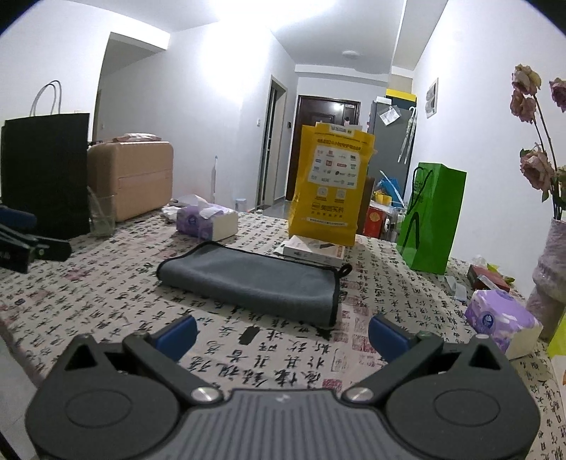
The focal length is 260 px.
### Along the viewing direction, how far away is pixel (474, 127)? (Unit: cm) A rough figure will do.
About 99 centimetres.

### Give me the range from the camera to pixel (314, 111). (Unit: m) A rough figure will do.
Close to 4.36 metres.

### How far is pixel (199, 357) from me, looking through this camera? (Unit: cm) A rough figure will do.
I'd say 28 centimetres.

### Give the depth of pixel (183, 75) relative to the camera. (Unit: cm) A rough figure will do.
Roughly 265 centimetres from the viewpoint.

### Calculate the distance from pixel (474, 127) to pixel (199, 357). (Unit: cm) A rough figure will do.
My estimate is 154 centimetres.

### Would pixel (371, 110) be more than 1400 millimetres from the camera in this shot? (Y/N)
Y

